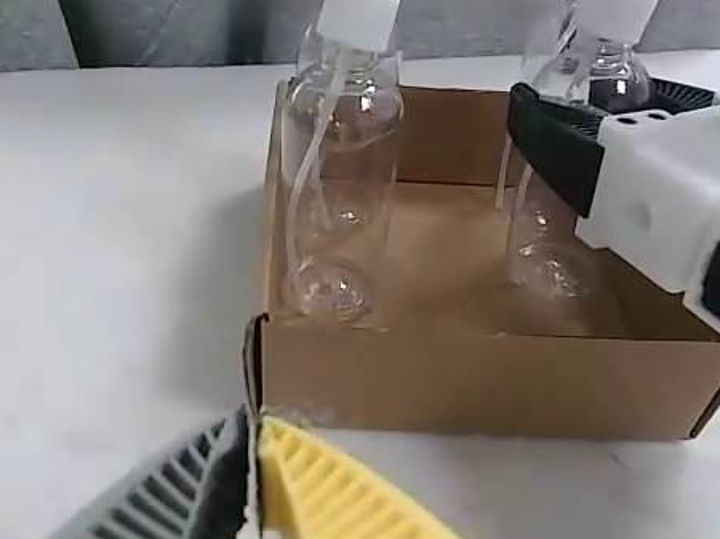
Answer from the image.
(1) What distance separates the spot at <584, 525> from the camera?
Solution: Its depth is about 258 millimeters.
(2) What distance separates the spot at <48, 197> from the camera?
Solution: Its depth is about 389 millimeters.
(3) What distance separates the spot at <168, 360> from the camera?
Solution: Its depth is about 305 millimeters.
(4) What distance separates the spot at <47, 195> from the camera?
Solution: Its depth is about 389 millimeters.
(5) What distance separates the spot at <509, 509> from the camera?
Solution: Its depth is about 260 millimeters.
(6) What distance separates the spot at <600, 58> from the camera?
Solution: Its depth is about 275 millimeters.
